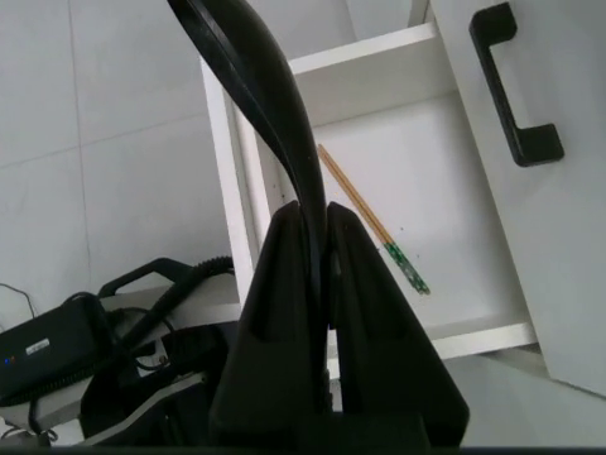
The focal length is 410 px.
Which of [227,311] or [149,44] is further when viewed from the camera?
[149,44]

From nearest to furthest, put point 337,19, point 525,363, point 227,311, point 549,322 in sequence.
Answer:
point 549,322 < point 525,363 < point 227,311 < point 337,19

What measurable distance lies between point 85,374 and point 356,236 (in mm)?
728

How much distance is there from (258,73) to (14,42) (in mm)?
1411

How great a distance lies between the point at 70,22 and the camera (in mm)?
1105

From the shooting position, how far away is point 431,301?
19.66 inches

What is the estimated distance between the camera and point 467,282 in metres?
0.497

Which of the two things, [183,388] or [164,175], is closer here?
[183,388]

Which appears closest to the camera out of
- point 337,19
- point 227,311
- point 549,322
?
point 549,322

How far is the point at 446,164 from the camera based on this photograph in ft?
1.719

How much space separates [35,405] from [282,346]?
0.805 meters

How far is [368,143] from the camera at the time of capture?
54.5 cm

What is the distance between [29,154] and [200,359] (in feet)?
2.521

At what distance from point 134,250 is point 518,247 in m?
0.853

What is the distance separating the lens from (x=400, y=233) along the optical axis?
0.519 meters

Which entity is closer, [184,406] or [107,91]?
[184,406]

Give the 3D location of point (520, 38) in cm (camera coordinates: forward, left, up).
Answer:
(26.1, -13.6, 11.8)

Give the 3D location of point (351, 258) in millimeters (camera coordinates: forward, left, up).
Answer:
(95, -11, -7)

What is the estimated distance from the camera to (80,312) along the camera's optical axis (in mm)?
651

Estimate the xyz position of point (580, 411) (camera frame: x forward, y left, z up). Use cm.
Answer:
(28.6, -18.8, -12.5)

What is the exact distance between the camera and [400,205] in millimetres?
524

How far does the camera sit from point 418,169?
52.9 cm

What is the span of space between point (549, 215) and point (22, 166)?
3.937ft
